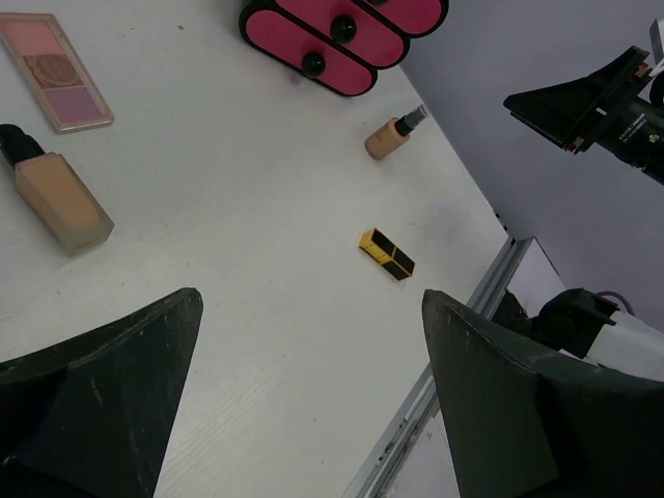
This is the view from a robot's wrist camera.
Is distance camera to point (70, 63) smaller than 80 cm?
(A) Yes (B) No
(A)
Calculate the distance from point (614, 342) to point (216, 139).
(A) 50.1 cm (B) 84.0 cm
(A)
How much further from the camera does point (216, 139) appear to be than point (78, 129)?
(A) 8.4 cm (B) 33.1 cm (C) 16.7 cm (D) 65.5 cm
(A)
Assess if point (614, 342) is at a larger distance from the camera than point (150, 189).
(A) Yes (B) No
(A)
Could you estimate how far point (498, 475) is from the camera?
(A) 4.8 cm (B) 8.4 cm
(B)
Point (466, 473) is how far from the camera?
(A) 19.2 cm (B) 5.6 cm (C) 10.3 cm (D) 3.0 cm
(C)
What's the 3D distance point (150, 189) to point (70, 63)?
(A) 12.5 cm (B) 3.7 cm (C) 6.8 cm (D) 23.1 cm
(A)
